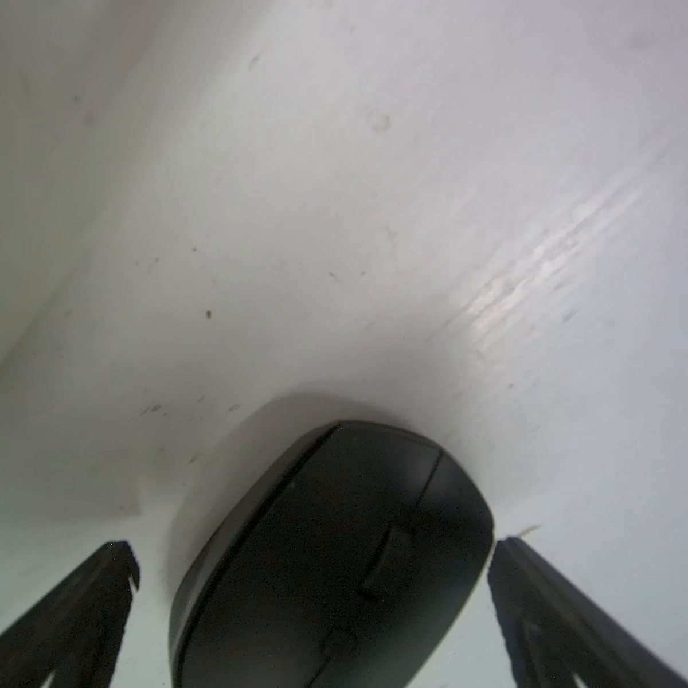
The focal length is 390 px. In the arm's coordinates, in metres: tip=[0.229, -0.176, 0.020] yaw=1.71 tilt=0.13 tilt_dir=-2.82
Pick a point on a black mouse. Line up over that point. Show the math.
Black mouse: pixel (327, 586)
Spot straight below the gripper: (315, 557)
Offset right in the picture ≈ 0.002 m
Offset up in the picture ≈ -0.005 m
Picture right, in the arm's axes = (cos(yaw), sin(yaw)) = (cos(1.71), sin(1.71)) = (-0.139, 0.990)
Picture up, in the arm's axes = (-sin(yaw), cos(yaw)) = (-0.990, -0.139)
Move = offset right × picture right + offset up × picture up = 0.002 × (-0.139, 0.990) + (-0.005) × (-0.990, -0.139) = (0.005, 0.003) m
Goal = tip + move = (0.229, -0.176) + (0.005, 0.003) = (0.234, -0.173) m
Length of the move = √(0.005² + 0.003²) = 0.006 m
Lined up already (within 0.02 m)? 0.006 < 0.02, so yes
